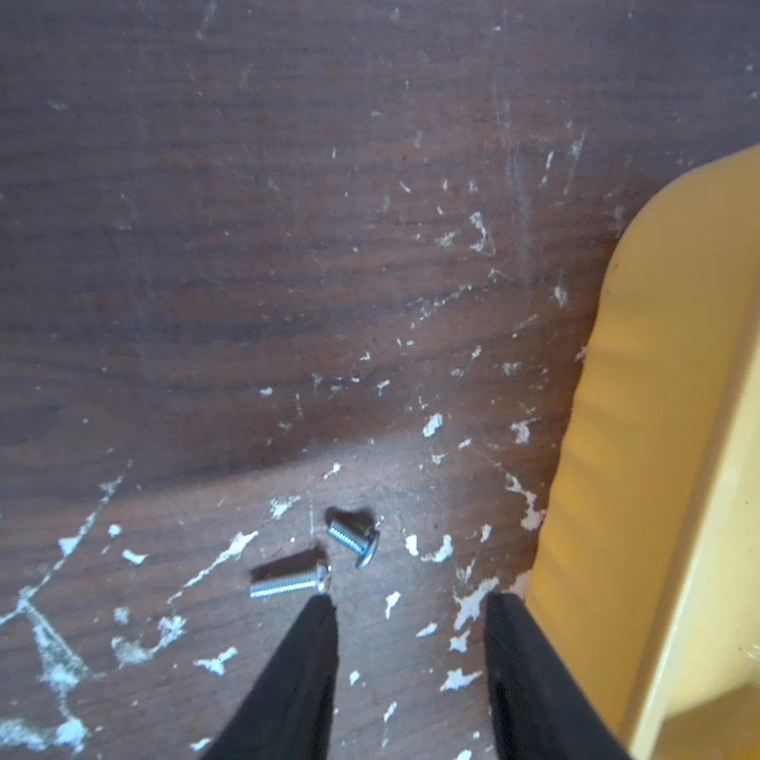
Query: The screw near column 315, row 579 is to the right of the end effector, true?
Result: nope
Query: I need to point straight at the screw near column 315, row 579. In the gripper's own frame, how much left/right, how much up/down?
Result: left 28 mm, then down 25 mm
